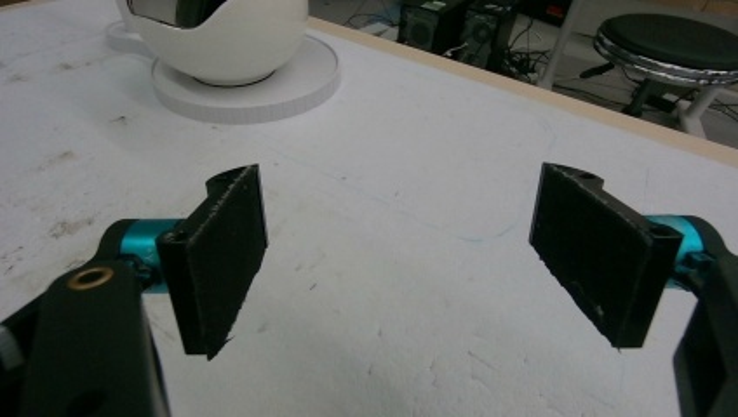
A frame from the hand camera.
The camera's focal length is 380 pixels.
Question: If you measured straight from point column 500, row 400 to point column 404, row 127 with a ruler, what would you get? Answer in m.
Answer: 0.209m

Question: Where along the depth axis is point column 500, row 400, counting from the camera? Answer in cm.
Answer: 16.2cm

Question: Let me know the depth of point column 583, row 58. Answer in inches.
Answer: 80.2in

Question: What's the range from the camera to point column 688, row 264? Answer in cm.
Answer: 7.6cm

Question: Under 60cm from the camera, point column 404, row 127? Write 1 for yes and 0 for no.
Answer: 1

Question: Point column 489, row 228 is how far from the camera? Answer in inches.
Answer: 9.2in

